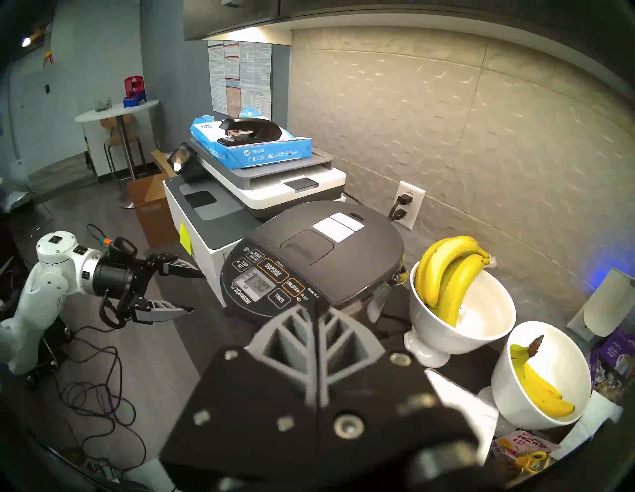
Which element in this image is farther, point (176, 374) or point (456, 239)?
point (176, 374)

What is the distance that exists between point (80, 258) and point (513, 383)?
2.437 ft

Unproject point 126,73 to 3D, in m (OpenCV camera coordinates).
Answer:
(-2.346, -2.092, 2.432)

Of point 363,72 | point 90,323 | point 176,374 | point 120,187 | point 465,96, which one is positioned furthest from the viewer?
point 120,187

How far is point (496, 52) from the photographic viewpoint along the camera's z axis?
0.356m

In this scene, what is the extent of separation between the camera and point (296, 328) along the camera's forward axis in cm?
9.6

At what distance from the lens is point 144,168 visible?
325.8 cm

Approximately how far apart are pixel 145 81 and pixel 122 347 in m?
3.116

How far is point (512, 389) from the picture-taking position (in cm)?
32.5

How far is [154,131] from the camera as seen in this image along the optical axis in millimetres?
2847

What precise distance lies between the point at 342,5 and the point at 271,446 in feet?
1.134

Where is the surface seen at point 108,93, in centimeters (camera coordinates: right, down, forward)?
(-258.8, -184.8, 244.2)

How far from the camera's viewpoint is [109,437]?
0.887 metres

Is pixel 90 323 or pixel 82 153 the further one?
pixel 82 153

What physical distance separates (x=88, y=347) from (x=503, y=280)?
213.2 cm

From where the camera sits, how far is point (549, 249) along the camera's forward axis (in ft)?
1.366

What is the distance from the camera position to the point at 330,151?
31.17 inches
